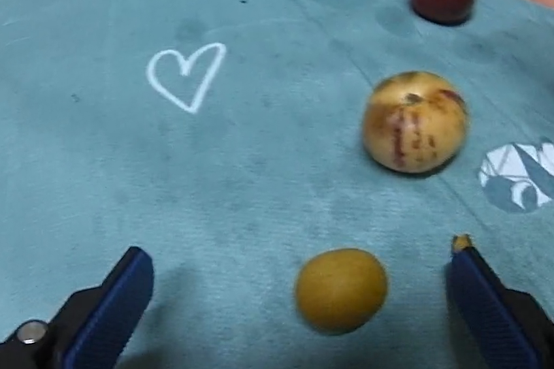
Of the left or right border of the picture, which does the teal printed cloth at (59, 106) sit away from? Right
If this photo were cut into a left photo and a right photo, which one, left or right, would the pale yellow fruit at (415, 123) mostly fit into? Right
